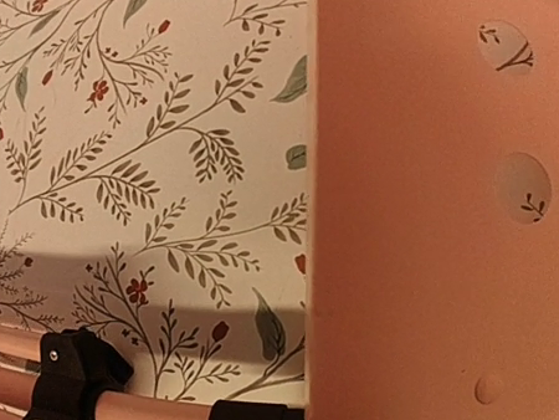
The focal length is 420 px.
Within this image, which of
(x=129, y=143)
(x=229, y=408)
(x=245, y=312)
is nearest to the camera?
(x=229, y=408)

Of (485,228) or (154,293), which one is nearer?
(485,228)

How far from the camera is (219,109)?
20.2 cm

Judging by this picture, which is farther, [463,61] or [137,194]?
[137,194]

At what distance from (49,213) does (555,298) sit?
0.264 metres

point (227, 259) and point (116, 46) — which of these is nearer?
point (227, 259)

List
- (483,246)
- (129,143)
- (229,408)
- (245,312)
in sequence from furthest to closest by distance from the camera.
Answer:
1. (129,143)
2. (245,312)
3. (483,246)
4. (229,408)

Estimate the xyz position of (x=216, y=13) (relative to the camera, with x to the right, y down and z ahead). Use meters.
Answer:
(-0.034, -0.106, 0.209)

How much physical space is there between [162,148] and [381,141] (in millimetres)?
107

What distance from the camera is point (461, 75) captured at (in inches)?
7.03

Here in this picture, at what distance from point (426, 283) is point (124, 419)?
0.137 metres

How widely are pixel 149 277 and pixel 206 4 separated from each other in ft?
0.484

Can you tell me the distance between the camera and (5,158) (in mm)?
232

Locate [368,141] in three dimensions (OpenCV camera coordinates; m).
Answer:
(0.039, -0.031, 0.183)

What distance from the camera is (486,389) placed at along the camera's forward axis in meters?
0.152

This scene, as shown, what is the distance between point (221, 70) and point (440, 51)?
10.7 cm

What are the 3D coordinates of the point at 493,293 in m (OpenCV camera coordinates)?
(0.091, 0.035, 0.162)

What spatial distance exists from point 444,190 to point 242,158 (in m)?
0.092

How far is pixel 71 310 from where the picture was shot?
209 millimetres

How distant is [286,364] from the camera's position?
0.596 ft

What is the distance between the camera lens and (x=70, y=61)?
0.228 metres

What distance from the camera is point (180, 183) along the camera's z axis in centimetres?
20.2

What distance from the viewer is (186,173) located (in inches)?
7.94
